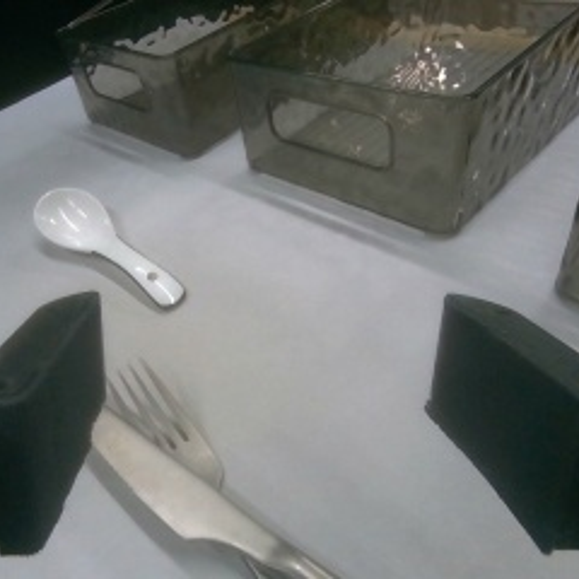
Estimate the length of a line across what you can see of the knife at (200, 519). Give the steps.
Physical size ≈ 1.8 cm
Edges: (186, 539), (219, 495)
Size in pixels = √((219 − 186)² + (539 − 495)²) = 55 px
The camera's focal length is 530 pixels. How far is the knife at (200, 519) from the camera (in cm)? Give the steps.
Depth = focal length × physical size ÷ size in pixels = 530 × 1.8 ÷ 55 = 17.3 cm
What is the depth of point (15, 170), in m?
0.43
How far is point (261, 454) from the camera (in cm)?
20.5
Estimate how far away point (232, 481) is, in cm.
20.0
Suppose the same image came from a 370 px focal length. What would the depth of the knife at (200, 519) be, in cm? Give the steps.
Depth = focal length × physical size ÷ size in pixels = 370 × 1.8 ÷ 55 = 12.1 cm
